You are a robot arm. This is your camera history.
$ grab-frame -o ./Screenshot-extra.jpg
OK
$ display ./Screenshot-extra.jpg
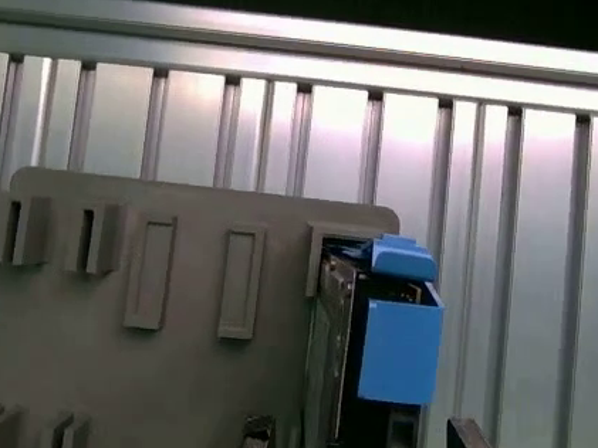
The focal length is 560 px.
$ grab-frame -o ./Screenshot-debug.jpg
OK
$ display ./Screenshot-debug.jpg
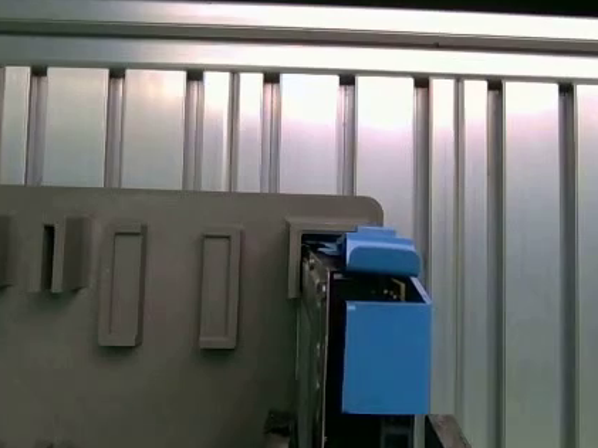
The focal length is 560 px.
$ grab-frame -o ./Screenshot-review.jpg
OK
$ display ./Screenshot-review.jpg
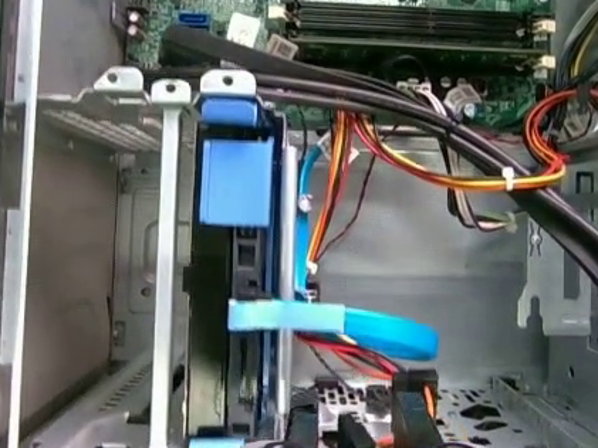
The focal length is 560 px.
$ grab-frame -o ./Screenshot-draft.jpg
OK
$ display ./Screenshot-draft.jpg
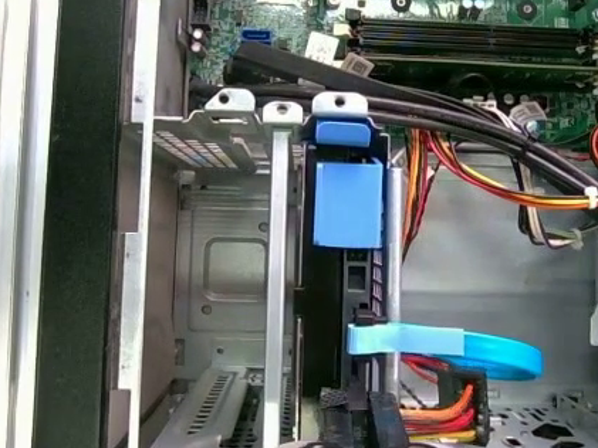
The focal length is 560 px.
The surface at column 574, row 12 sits 32 centimetres from the camera.
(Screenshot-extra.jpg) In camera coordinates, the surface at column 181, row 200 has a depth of 30 centimetres.
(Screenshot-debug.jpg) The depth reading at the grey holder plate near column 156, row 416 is 28 centimetres.
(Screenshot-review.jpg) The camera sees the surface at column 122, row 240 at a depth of 33 centimetres.
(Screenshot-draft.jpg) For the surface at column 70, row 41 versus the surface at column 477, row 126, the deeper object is the surface at column 477, row 126.
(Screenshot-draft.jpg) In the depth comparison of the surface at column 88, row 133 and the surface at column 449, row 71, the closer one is the surface at column 88, row 133.
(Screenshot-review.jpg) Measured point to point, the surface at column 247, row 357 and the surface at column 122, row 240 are 17 centimetres apart.
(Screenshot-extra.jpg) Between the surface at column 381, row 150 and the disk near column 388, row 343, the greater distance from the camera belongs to the surface at column 381, row 150.
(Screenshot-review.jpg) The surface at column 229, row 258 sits 18 centimetres from the camera.
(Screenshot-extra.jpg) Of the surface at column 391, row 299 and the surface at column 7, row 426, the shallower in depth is the surface at column 391, row 299.
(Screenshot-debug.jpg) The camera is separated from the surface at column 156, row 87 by 29 centimetres.
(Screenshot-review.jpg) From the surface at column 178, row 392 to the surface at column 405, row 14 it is 24 centimetres.
